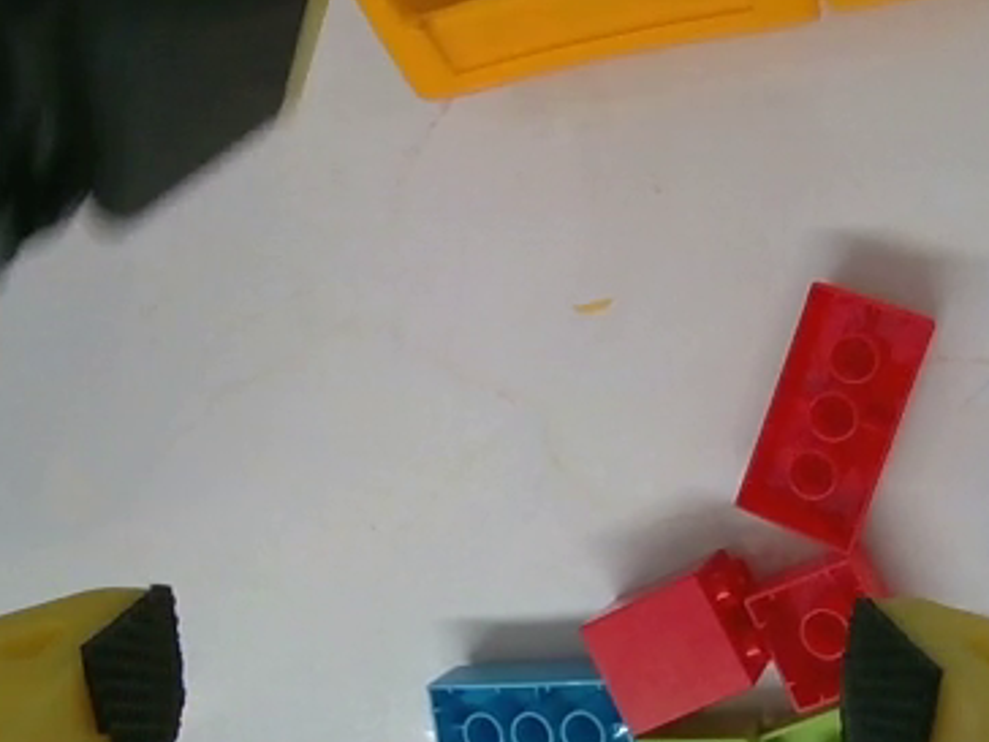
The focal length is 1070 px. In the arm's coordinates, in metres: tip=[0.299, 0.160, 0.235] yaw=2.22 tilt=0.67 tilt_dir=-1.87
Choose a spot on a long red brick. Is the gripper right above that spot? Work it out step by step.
Long red brick: pixel (835, 411)
Spot straight below the gripper: (835, 434)
Offset right in the image ≈ 0.001 m
Offset up in the image ≈ 0.006 m
Image right, in the arm's axes = (cos(yaw), sin(yaw)) = (cos(2.22), sin(2.22)) = (-0.605, 0.797)
Image up, in the arm's axes = (-sin(yaw), cos(yaw)) = (-0.797, -0.605)
Move = offset right · image right + offset up · image up = 0.001 · (-0.605, 0.797) + 0.006 · (-0.797, -0.605) = (-0.005, -0.003) m
Goal = tip + move = (0.299, 0.160) + (-0.005, -0.003) = (0.294, 0.157) m
Length of the move = √((-0.005)² + (-0.003)²) = 0.006 m
Lined up (within 0.02 m)? 0.006 < 0.02, so yes
